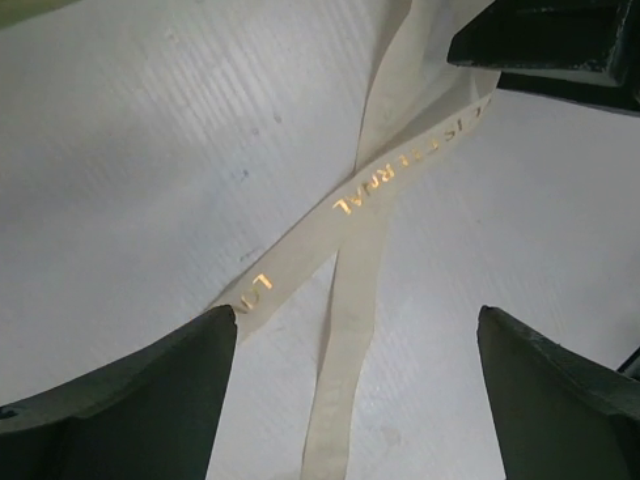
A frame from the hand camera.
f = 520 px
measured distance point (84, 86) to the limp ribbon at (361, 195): 5 in
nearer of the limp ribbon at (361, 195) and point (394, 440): The limp ribbon at (361, 195)
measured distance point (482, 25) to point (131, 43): 6 in
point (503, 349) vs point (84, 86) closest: Point (503, 349)
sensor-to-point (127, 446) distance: 3 in
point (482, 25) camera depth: 9 in
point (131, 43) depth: 8 in
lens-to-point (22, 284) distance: 8 in
